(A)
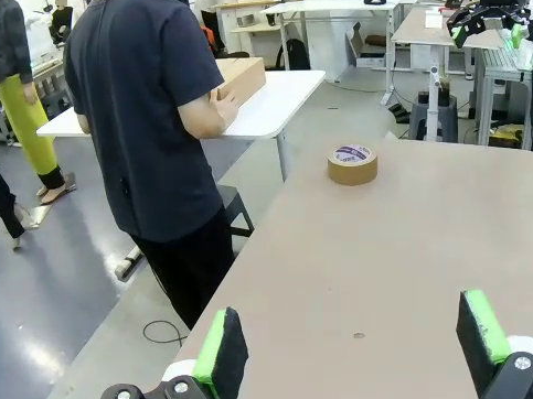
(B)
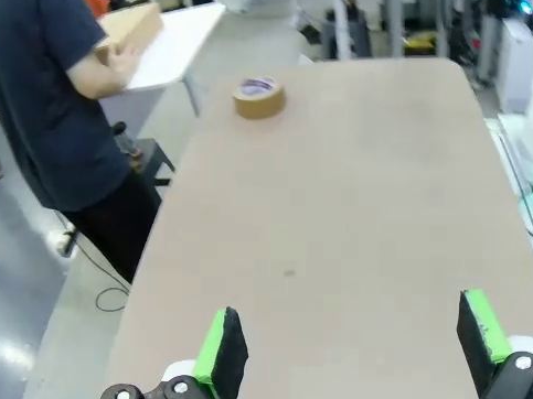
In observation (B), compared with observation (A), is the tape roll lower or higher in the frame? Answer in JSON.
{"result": "higher"}

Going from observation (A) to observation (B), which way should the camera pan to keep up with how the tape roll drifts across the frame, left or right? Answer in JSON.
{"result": "left"}

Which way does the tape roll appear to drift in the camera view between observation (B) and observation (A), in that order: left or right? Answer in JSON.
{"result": "right"}

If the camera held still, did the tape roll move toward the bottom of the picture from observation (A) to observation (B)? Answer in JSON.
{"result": "no"}

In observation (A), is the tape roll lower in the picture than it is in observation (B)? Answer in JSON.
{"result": "yes"}

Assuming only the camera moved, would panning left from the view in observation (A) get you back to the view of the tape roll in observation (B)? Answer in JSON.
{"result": "no"}

